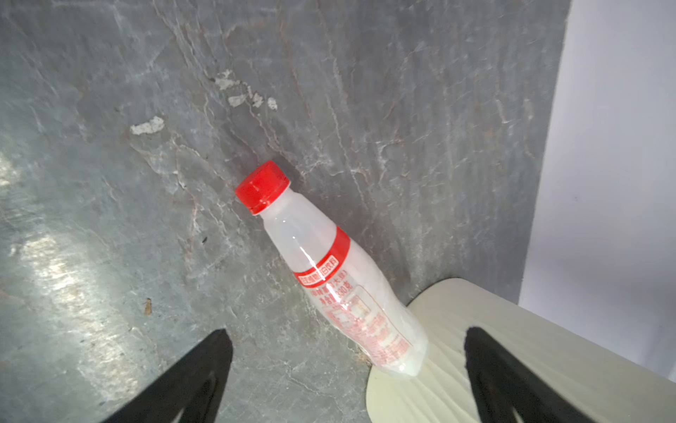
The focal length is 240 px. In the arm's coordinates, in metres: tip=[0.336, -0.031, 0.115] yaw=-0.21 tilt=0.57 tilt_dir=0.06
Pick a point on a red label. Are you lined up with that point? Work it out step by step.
Red label: pixel (313, 278)
Where the gripper would land: (266, 242)
Offset right in the picture ~ 0.017 m
Offset up in the picture ~ -0.012 m
Picture right, in the arm's axes = (cos(yaw), sin(yaw)) = (cos(-0.21), sin(-0.21)) = (0.978, -0.208)
Picture up, in the arm's axes = (-sin(yaw), cos(yaw)) = (0.208, 0.978)
Move = offset right * picture right + offset up * picture up = 0.017 * (0.978, -0.208) + (-0.012) * (0.208, 0.978) = (0.014, -0.015) m
Goal = tip + move = (0.336, -0.031) + (0.014, -0.015) = (0.350, -0.046) m
Distance to move = sqrt(0.014**2 + (-0.015)**2) = 0.021 m
Lined up (within 0.02 m)? 0.021 >= 0.02, so no
